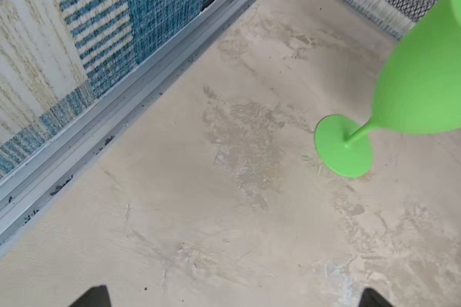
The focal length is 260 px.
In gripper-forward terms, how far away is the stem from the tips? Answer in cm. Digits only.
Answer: 18.2
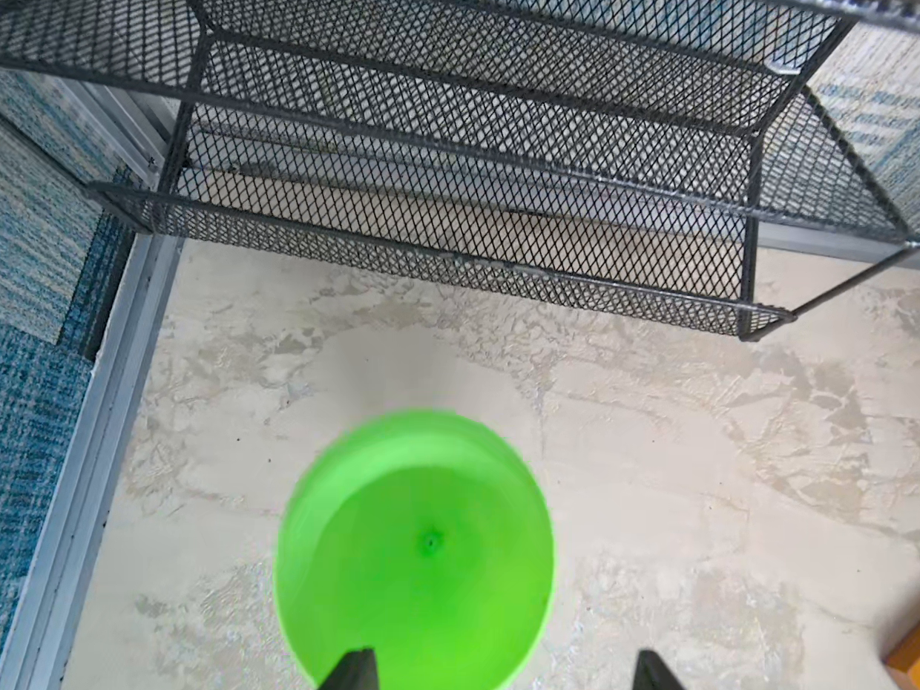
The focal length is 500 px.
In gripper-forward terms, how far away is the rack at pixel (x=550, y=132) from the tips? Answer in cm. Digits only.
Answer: 27.5
